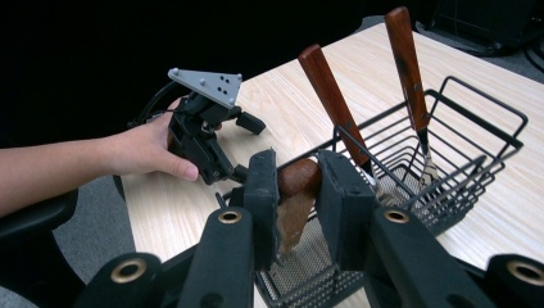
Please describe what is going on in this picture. A black gripper is holding a brown-handled item over a wire basket on a light wooden table, and two more wooden-handled utensils stand in the basket. To the left, a person's hand rests on the table holding a black mechanical device with a grey plate full of holes.
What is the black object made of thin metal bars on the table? A wire basket
For this image, determine the depth of the spot at pixel 204,87. [inches] Return JSON. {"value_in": 11.1}
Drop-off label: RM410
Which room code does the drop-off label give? RM410
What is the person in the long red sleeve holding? The arm is bare, not in a red sleeve; the hand holds a black device with a grey plate.
